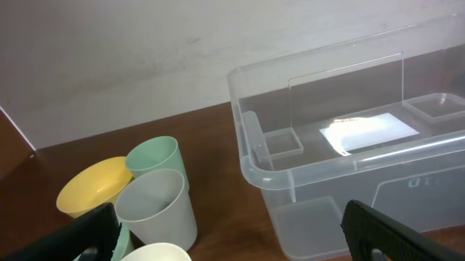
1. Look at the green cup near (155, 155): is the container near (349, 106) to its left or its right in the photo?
Right.
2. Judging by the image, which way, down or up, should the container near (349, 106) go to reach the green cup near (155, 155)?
Down.
